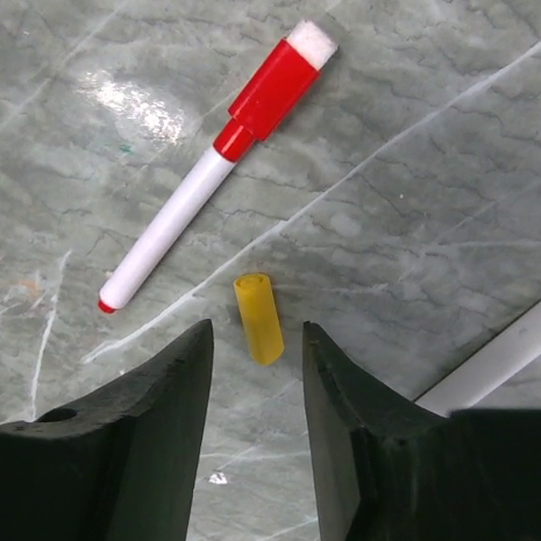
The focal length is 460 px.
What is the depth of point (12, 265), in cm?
16.2
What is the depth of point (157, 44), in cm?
12.5
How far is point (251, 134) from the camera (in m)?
0.125
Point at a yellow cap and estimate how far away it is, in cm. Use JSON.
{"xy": [254, 290], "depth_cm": 15.1}
